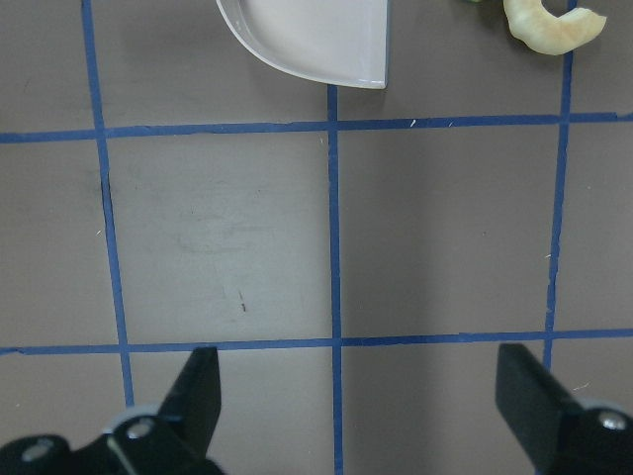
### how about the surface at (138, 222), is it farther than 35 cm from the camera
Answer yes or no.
yes

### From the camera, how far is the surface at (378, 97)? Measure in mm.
About 470 mm.

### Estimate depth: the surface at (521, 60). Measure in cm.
Close to 46.4 cm.

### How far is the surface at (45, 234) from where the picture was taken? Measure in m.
It's 0.494 m away.

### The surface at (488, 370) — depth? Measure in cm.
About 52.7 cm.

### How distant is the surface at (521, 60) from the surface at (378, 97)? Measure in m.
That's roughly 0.148 m.

